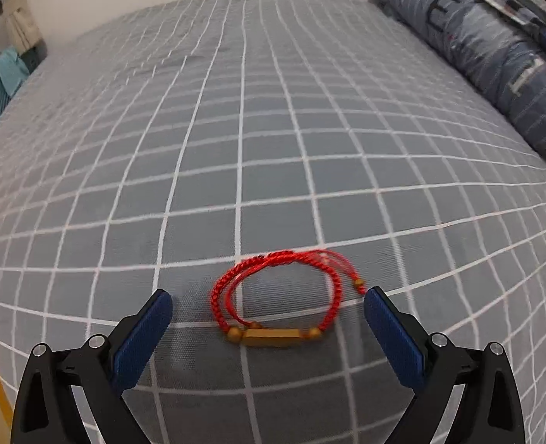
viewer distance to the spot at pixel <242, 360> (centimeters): 10.3
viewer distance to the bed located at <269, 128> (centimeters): 20.2
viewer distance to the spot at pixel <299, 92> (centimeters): 24.4
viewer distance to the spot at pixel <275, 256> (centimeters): 13.0
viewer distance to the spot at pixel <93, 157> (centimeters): 18.7
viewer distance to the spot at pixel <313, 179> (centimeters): 16.7
